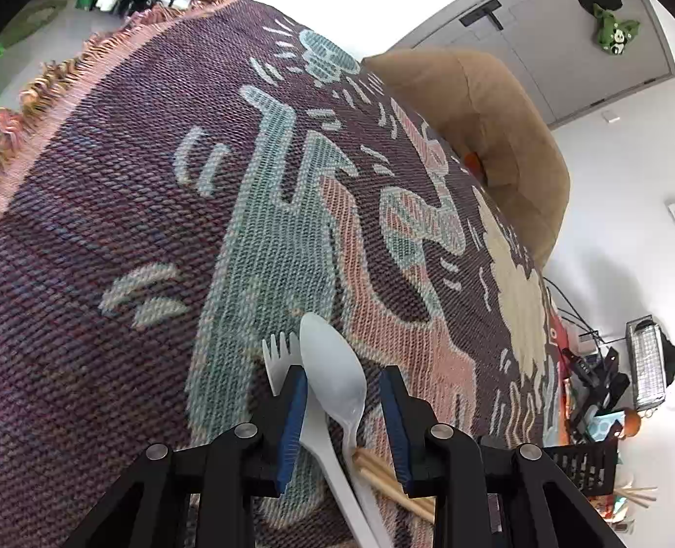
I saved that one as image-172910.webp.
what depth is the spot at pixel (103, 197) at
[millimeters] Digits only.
87
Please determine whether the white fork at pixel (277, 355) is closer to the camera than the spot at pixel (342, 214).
Yep
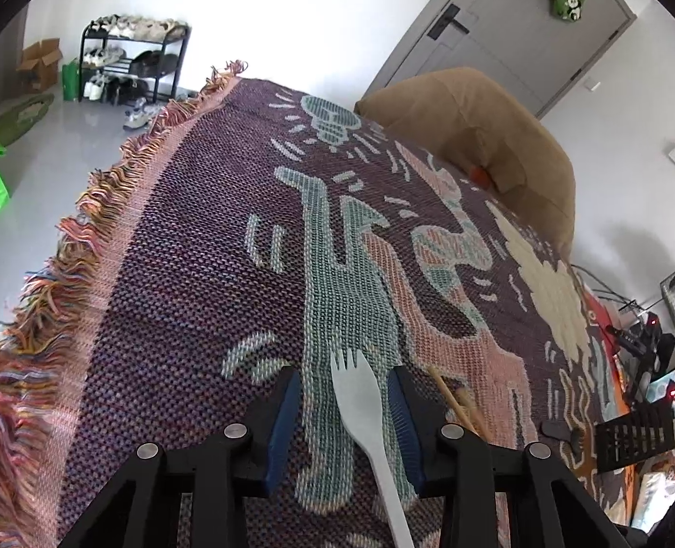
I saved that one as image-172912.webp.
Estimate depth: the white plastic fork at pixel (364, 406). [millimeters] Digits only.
134
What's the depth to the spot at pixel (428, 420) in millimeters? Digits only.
79
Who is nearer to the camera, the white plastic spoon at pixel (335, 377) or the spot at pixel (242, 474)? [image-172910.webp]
spot at pixel (242, 474)
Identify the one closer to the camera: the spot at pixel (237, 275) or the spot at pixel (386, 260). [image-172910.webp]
spot at pixel (237, 275)
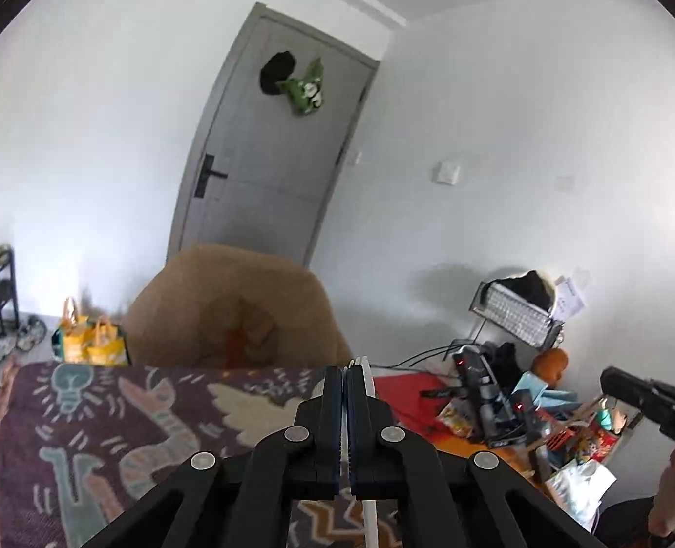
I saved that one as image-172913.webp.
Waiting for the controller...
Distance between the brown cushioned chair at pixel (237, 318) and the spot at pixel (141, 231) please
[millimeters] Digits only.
1028
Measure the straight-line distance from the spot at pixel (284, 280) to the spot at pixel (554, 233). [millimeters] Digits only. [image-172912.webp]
616
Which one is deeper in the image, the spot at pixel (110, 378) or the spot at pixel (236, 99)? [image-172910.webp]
spot at pixel (236, 99)
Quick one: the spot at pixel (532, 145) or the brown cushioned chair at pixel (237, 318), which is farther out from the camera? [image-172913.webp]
spot at pixel (532, 145)
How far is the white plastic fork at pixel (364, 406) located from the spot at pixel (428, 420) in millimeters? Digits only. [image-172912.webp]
60
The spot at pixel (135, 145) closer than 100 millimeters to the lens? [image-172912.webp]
Nope
